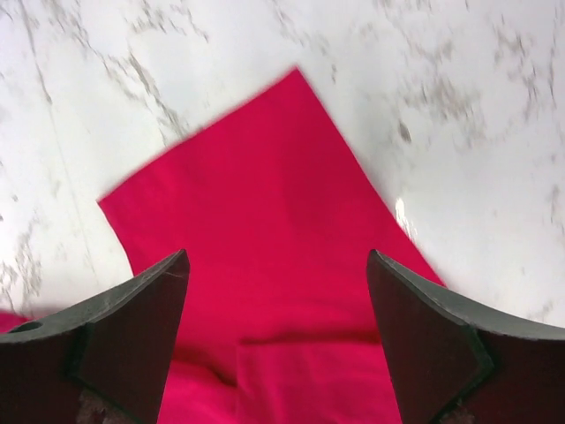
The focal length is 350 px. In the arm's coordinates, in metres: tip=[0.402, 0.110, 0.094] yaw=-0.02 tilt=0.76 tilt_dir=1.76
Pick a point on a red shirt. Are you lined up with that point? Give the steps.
Red shirt: at (265, 221)
Spot straight below the gripper: (301, 230)
Gap right in the picture ≈ -0.024 m
Gap up in the picture ≈ 0.006 m
Picture right, in the arm's axes = (cos(yaw), sin(yaw)) = (cos(-0.02), sin(-0.02)) = (1.000, -0.020)
Picture up, in the arm's axes = (-sin(yaw), cos(yaw)) = (0.020, 1.000)
Move = gap right × picture right + gap up × picture up = -0.024 × (1.000, -0.020) + 0.006 × (0.020, 1.000) = (-0.024, 0.006) m
New position = tip + move = (0.402, 0.110) + (-0.024, 0.006) = (0.378, 0.116) m
Length of the move = √((-0.024)² + 0.006²) = 0.025 m
Lined up (within 0.02 m)? 0.025 ≥ 0.02, so no
